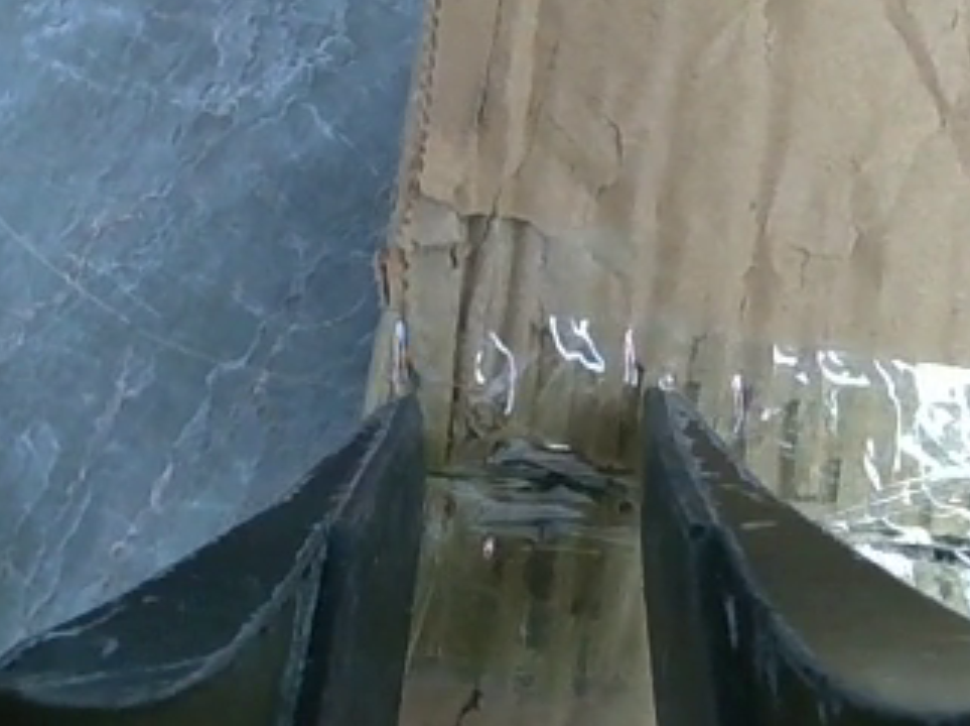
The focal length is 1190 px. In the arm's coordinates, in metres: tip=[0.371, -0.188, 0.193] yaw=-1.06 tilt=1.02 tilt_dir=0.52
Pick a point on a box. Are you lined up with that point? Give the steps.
Box: pixel (766, 98)
Spot straight below the gripper: (524, 425)
Gap right in the image: about 0.032 m
Gap up in the image: about 0.043 m
Image right, in the arm's axes = (cos(yaw), sin(yaw)) = (cos(-1.06), sin(-1.06)) = (0.489, -0.872)
Image up, in the arm's axes = (-sin(yaw), cos(yaw)) = (0.872, 0.489)
Move = gap right * image right + gap up * image up = 0.032 * (0.489, -0.872) + 0.043 * (0.872, 0.489) = (0.053, -0.007) m
Goal = tip + move = (0.371, -0.188) + (0.053, -0.007) = (0.424, -0.195) m
Distance to move = sqrt(0.053^2 + (-0.007)^2) = 0.053 m
Lined up (within 0.02 m)? 0.053 >= 0.02, so no
